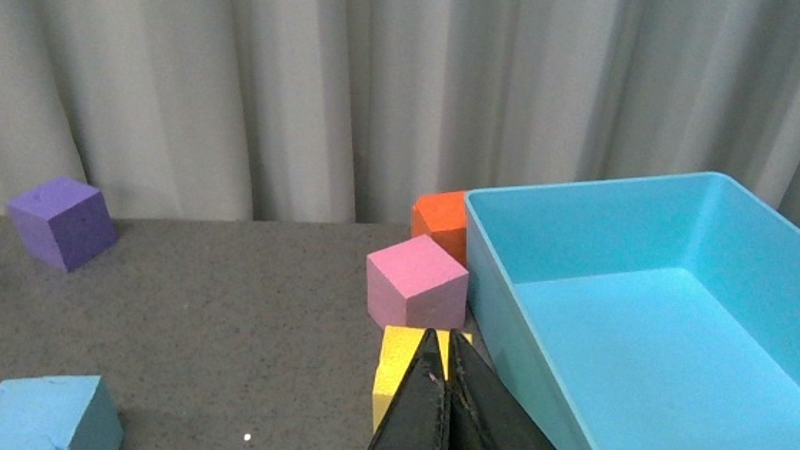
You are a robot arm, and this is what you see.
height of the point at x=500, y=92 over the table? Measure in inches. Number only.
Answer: 4.8
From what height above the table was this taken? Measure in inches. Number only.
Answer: 13.2
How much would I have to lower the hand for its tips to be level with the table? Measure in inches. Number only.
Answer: 10.4
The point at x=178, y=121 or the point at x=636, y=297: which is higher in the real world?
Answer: point at x=178, y=121
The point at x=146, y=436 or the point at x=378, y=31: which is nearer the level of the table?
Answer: point at x=146, y=436
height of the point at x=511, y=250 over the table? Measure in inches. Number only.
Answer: 1.6
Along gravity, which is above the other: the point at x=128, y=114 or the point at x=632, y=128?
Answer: point at x=128, y=114
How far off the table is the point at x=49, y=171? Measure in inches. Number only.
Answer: 2.4
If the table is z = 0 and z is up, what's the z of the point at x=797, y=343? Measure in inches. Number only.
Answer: 1.1
